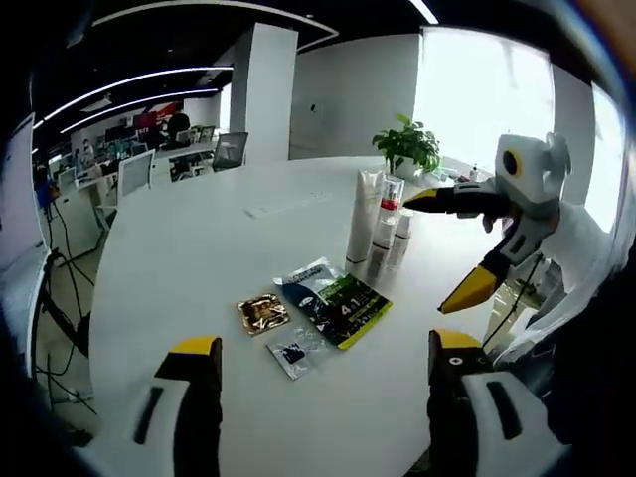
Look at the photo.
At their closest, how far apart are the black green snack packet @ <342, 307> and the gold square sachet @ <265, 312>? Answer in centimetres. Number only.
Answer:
1.4
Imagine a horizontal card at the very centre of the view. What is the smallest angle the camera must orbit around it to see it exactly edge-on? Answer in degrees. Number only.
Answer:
32
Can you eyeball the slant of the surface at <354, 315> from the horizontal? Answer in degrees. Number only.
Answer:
1
